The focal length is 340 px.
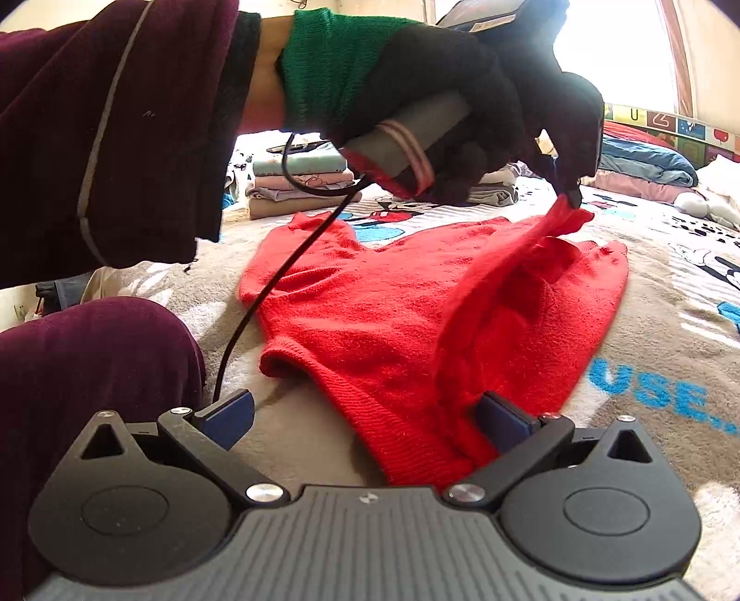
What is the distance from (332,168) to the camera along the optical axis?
2.155 feet

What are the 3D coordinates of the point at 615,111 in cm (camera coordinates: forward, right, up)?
(110.9, 120.0, 96.3)

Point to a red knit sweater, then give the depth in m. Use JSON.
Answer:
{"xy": [393, 315], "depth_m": 0.226}

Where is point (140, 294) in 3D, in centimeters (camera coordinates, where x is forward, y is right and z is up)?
(34.9, -26.9, 2.1)

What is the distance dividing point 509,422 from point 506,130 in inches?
5.36

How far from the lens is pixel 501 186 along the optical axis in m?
0.597

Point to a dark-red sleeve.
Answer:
(116,139)

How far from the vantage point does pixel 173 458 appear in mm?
73

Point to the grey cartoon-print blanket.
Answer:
[671,333]

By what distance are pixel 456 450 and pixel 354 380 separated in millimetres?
71

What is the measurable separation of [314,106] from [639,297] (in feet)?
0.970

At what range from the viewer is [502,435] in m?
0.105

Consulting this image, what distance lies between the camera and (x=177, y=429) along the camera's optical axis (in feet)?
0.248

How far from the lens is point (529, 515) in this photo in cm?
4.6

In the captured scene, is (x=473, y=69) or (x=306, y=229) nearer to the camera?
(x=473, y=69)

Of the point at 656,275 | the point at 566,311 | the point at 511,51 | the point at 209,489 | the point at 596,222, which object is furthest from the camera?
the point at 596,222

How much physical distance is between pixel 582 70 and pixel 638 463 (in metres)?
2.050

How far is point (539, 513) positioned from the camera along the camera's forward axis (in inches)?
1.81

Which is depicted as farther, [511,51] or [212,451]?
[511,51]

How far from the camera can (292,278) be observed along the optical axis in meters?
0.288
